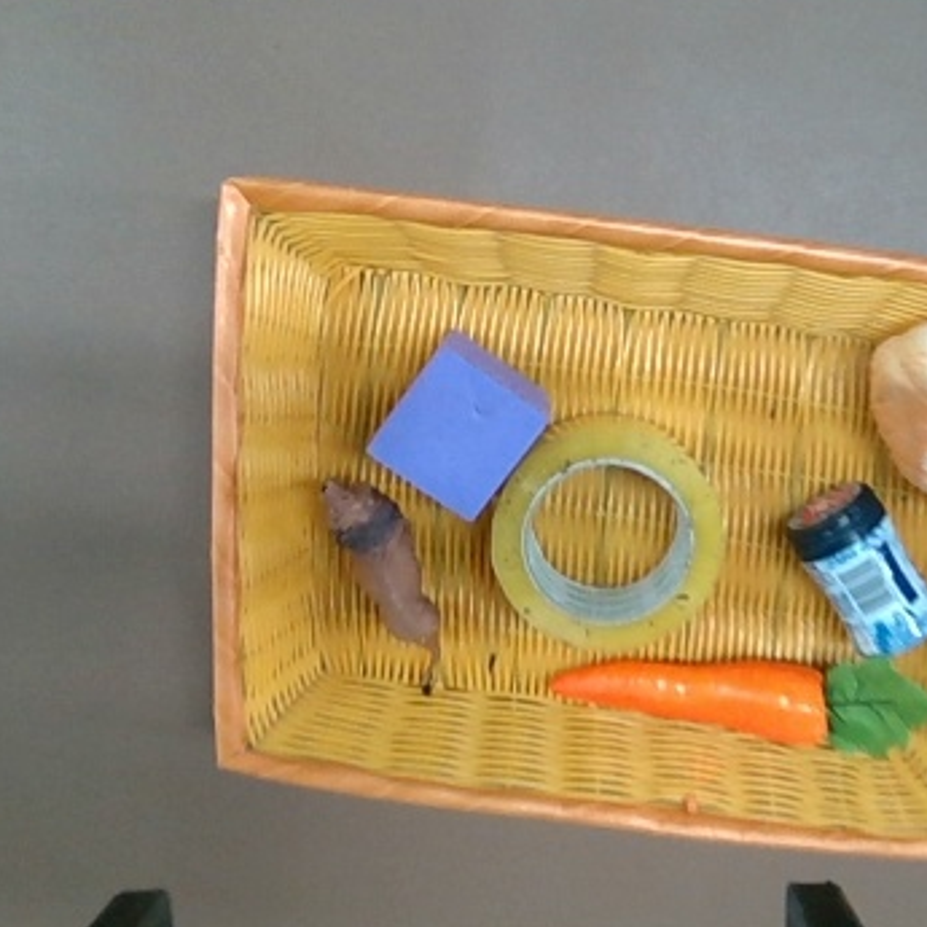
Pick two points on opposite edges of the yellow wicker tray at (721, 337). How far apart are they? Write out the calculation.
Real size ≈ 28.5 cm
Endpoints: (594, 821), (665, 227)
Apparent size = √((665 - 594)² + (821 - 227)²) = 598 px
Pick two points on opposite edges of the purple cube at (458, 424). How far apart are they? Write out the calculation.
Real size ≈ 5.9 cm
Endpoints: (409, 388), (515, 465)
Apparent size = √((515 - 409)² + (465 - 388)²) = 131 px
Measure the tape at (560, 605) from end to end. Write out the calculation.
Real size ≈ 11.0 cm
Endpoints: (519, 466), (698, 608)
Apparent size = √((698 - 519)² + (608 - 466)²) = 228 px
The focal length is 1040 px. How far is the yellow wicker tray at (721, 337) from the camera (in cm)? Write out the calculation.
Depth = focal length × real size / apparent size = 1040 × 28.5 / 598 = 49.6 cm
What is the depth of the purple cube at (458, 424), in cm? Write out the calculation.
Depth = focal length × real size / apparent size = 1040 × 5.9 / 131 = 46.8 cm
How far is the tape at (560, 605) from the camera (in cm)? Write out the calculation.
Depth = focal length × real size / apparent size = 1040 × 11.0 / 228 = 50.2 cm
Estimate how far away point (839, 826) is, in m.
0.519
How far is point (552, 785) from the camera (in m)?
0.521
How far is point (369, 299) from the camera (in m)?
0.518
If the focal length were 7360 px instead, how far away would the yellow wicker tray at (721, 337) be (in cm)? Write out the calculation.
Depth = focal length × real size / apparent size = 7360 × 28.5 / 598 = 350.8 cm
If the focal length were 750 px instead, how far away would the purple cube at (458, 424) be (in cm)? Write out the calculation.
Depth = focal length × real size / apparent size = 750 × 5.9 / 131 = 33.8 cm
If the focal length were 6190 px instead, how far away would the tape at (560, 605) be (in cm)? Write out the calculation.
Depth = focal length × real size / apparent size = 6190 × 11.0 / 228 = 298.6 cm
